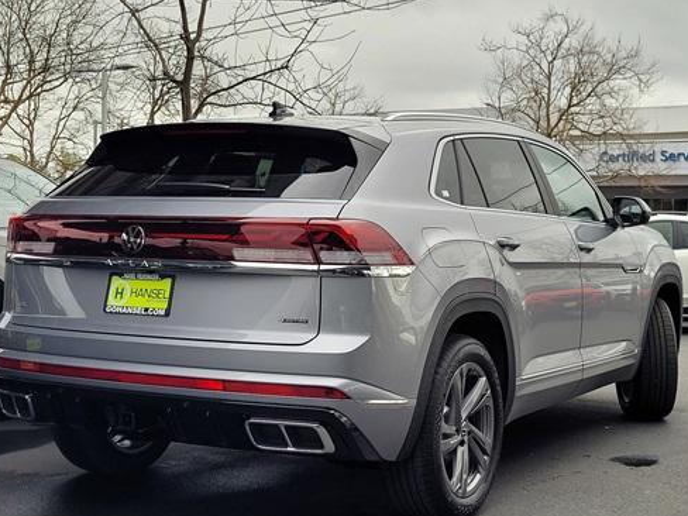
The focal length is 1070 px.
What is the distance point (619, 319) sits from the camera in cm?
659

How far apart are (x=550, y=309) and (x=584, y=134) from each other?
26.4 meters

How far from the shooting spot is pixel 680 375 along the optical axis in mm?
9793

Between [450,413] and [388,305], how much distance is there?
80 cm

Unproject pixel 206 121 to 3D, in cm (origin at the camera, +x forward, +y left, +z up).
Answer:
(470, 60, 60)

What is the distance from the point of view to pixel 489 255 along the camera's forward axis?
5018 millimetres

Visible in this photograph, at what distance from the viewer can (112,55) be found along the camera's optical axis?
19.5 m

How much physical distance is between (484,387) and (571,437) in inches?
84.5

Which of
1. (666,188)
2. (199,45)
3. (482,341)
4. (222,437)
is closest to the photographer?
(222,437)

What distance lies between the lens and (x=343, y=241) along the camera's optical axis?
4152 millimetres

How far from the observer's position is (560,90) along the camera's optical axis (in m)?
32.1

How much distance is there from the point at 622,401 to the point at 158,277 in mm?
4262

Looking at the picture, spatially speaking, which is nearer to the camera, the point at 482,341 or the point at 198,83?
the point at 482,341

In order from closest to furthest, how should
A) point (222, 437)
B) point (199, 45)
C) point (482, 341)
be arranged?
point (222, 437)
point (482, 341)
point (199, 45)

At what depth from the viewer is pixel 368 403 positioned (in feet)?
13.6

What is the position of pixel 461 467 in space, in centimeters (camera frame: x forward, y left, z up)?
(485, -54, -96)

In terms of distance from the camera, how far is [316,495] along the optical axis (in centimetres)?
535

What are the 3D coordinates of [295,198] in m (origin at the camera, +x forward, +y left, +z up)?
(4.28, 0.19, 0.24)

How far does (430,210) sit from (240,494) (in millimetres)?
1807

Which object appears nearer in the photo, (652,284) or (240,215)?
(240,215)

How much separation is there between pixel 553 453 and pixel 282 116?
275 centimetres

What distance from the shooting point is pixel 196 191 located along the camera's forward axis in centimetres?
447

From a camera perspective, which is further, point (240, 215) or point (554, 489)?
point (554, 489)
